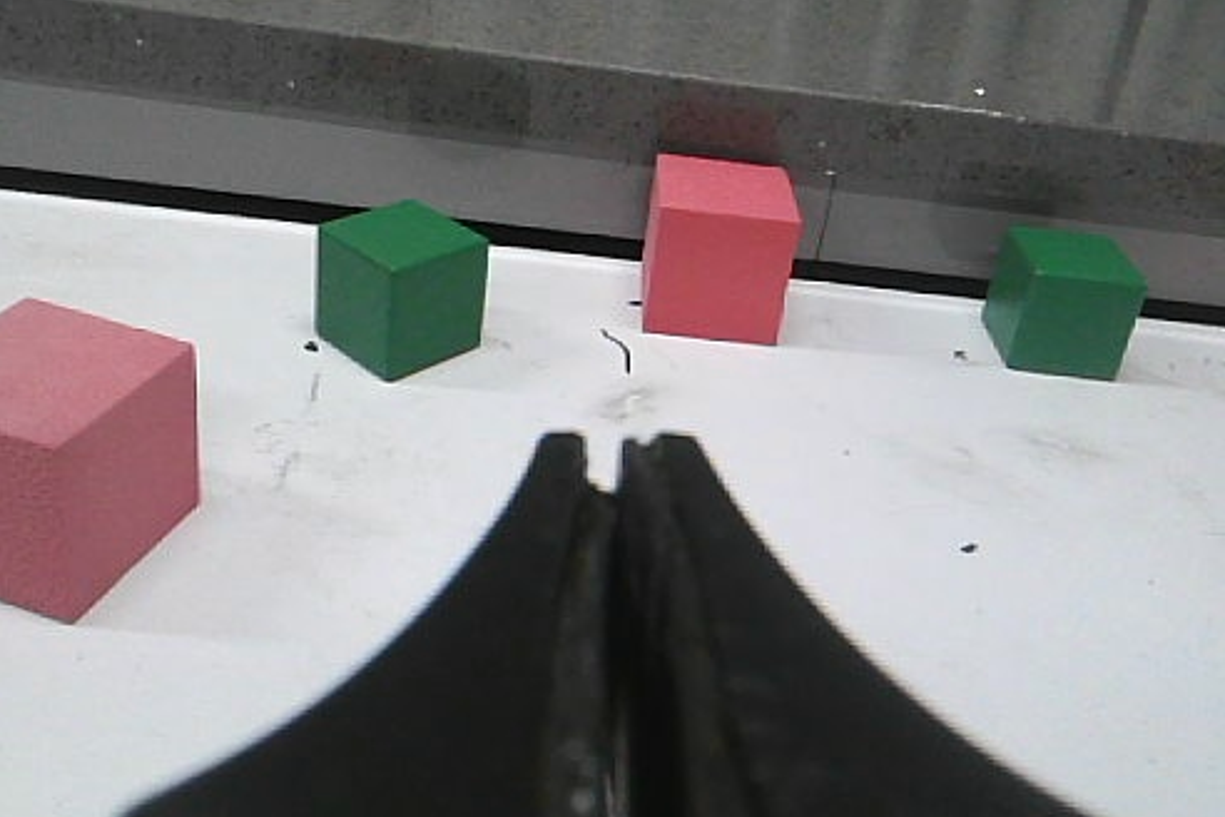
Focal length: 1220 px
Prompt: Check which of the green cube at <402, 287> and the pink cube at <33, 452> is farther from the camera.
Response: the green cube

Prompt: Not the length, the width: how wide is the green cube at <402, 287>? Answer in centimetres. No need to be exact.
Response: approx. 7 centimetres

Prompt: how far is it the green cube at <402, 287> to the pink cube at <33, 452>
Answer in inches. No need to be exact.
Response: approx. 6 inches

